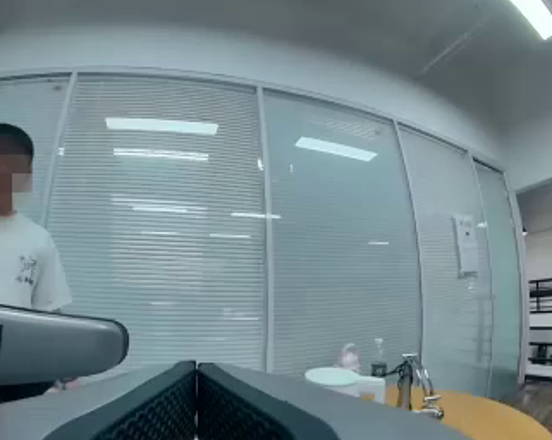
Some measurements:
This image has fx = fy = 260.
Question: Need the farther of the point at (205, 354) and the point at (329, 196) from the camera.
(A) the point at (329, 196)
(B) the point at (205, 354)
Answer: (A)

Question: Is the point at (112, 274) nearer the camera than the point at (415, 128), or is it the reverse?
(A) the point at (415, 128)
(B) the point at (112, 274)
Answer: (B)

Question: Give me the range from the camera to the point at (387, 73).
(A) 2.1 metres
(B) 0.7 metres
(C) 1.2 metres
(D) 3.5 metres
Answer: (A)

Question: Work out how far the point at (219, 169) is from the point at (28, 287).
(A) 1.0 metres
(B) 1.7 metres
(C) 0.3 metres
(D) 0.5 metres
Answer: (A)

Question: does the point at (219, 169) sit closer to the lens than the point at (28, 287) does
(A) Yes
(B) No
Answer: (B)

